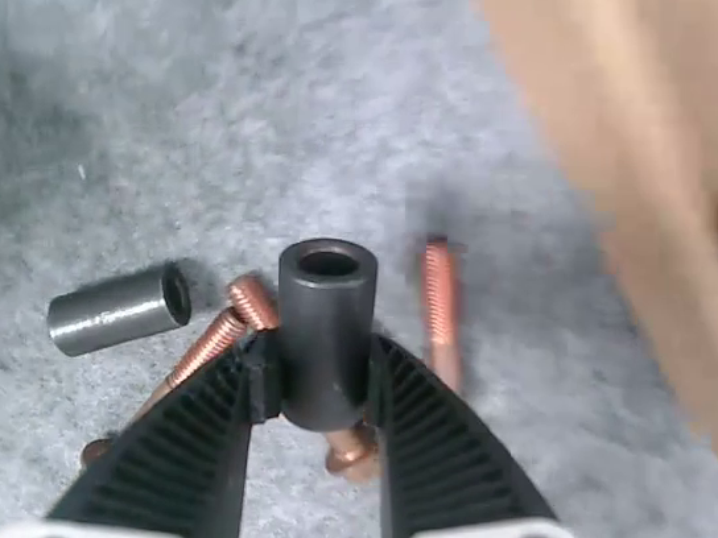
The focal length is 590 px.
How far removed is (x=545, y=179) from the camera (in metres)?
0.162

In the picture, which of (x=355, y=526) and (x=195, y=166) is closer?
(x=195, y=166)

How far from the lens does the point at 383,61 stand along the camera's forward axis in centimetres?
14.7

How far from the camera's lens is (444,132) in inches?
6.11

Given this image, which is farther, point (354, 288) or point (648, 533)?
point (648, 533)

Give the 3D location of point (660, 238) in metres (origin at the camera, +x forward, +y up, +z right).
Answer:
(0.170, 0.009, 0.086)

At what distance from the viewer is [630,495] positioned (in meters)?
0.213

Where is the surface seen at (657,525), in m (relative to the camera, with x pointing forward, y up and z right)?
(0.220, -0.093, 0.108)

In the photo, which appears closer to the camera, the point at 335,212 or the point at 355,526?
the point at 335,212

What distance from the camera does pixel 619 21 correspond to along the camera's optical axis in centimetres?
14.3

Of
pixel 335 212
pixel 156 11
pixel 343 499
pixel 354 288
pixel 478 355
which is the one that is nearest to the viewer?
pixel 354 288

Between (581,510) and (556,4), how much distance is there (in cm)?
16.9

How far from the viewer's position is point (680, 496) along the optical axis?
0.214 metres

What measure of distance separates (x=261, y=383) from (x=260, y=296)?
56mm

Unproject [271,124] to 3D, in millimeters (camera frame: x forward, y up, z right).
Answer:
(153, 37, -23)

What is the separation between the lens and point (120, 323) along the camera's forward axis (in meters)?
0.159

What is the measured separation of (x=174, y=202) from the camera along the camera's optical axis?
0.530 ft

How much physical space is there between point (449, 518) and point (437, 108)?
10.3 centimetres

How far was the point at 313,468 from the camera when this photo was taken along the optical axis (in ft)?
0.667

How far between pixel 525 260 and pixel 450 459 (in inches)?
3.62

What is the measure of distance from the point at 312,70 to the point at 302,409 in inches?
3.23

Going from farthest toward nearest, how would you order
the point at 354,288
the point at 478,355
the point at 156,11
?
the point at 478,355 > the point at 156,11 > the point at 354,288

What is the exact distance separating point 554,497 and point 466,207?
115 mm
